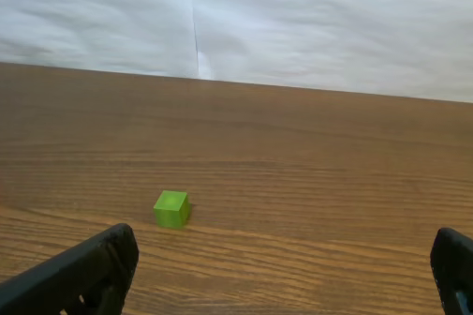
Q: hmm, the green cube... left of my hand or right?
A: Left.
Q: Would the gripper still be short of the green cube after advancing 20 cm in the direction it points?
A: No.
